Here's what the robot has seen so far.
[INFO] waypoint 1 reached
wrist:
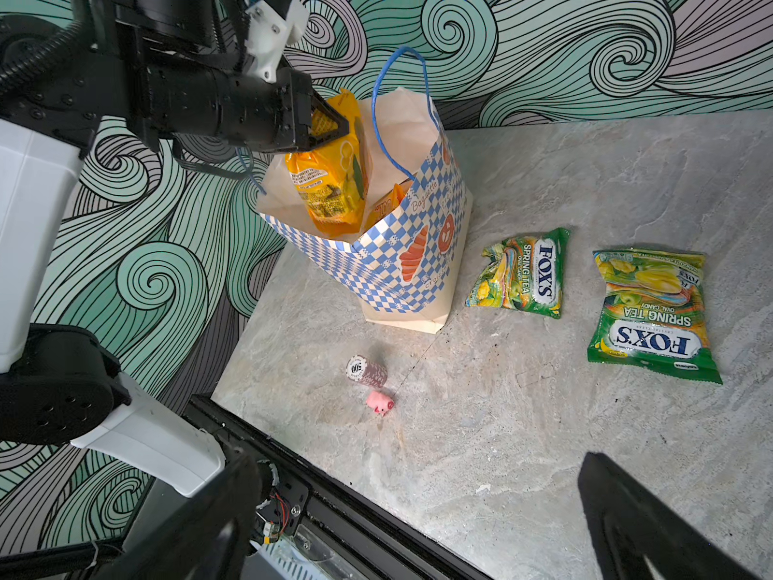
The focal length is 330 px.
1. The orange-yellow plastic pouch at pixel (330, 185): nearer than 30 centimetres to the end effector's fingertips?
No.
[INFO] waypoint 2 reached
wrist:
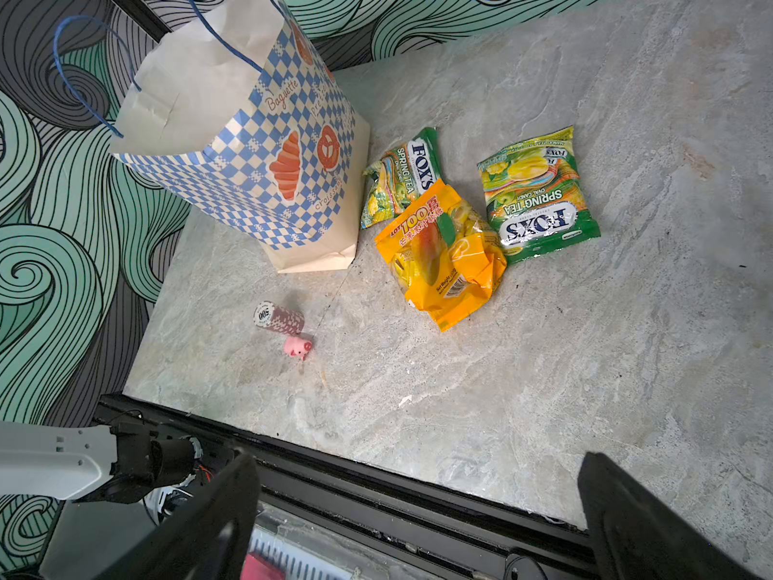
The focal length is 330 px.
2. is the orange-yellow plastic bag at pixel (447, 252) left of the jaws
No.
